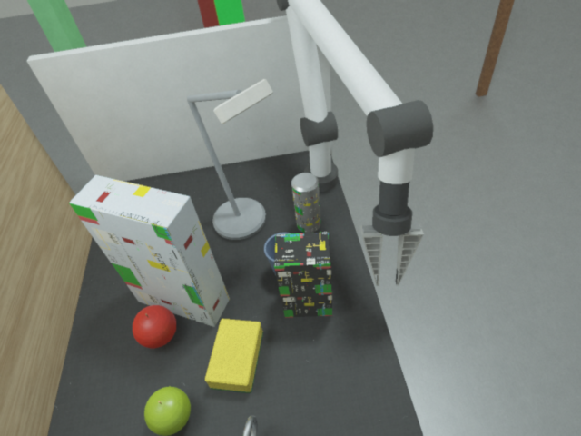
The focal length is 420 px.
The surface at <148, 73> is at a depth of 88.5 centimetres.
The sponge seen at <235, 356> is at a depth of 69.6 centimetres.
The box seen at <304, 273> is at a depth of 66.9 centimetres.
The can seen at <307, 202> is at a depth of 83.0 centimetres.
